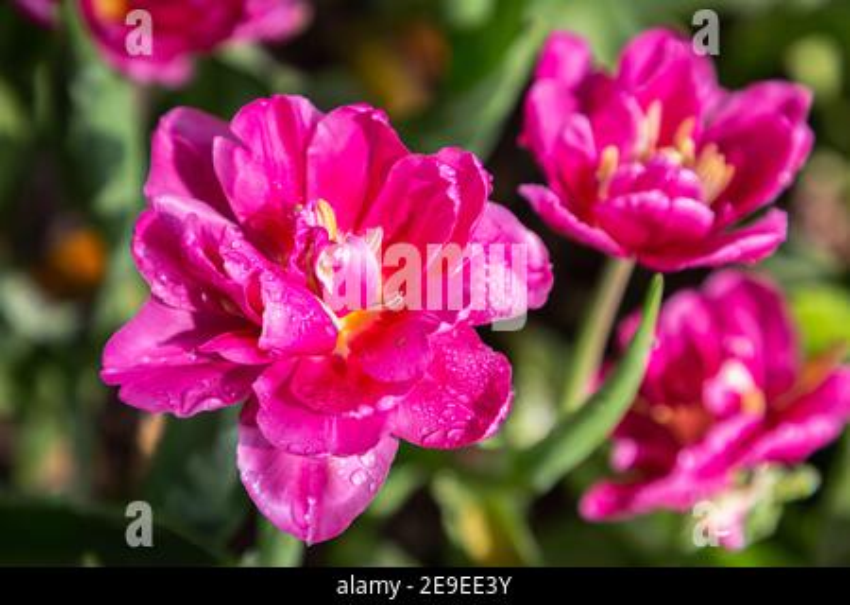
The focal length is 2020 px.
### Give the depth of the green leaf at (595, 409) relative to the camera.
Its depth is about 437 mm.

### Give the depth of the pink tulip at (280, 316) relative to the camera.
Its depth is about 380 mm.

### Give the depth of the ruffled petal at (308, 483) relative to the camera.
Its depth is about 394 mm.

### Give the depth of the point at (660, 50) relative to the camera.
Its depth is about 447 mm.

### Give the depth of the green stem at (595, 331) relative to the camera.
Its depth is about 499 mm.

### Give the depth of the point at (578, 10) relative to the camera.
Its depth is about 618 mm.

### What's the distance to the point at (197, 343) from the camera position?
Roughly 401 mm.

### Depth estimate for the point at (677, 220), please.
Close to 416 mm.

